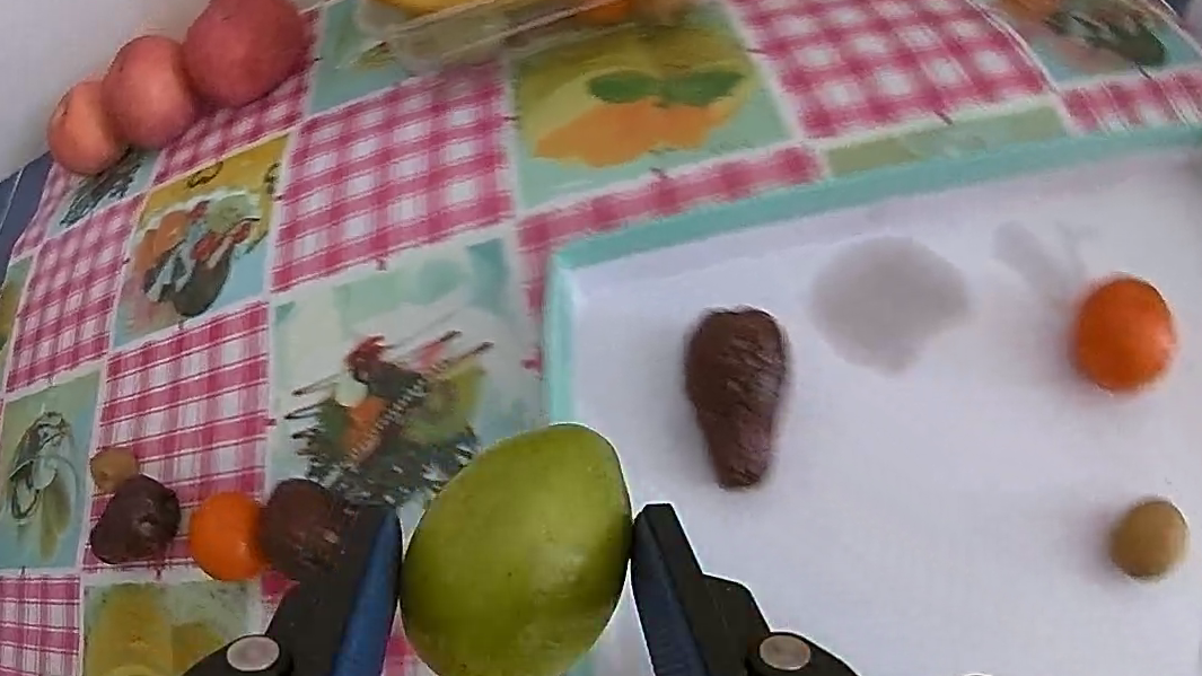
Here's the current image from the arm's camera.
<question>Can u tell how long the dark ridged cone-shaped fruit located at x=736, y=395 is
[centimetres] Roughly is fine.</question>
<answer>5 cm.</answer>
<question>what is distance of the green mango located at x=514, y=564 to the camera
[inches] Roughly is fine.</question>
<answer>4 in.</answer>
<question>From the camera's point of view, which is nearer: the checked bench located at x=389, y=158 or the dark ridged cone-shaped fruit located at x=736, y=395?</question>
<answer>The dark ridged cone-shaped fruit.</answer>
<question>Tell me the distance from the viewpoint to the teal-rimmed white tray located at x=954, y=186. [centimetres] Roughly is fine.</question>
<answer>20 cm.</answer>
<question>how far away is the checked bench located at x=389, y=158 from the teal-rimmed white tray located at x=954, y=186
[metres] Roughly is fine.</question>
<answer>0.25 m.</answer>
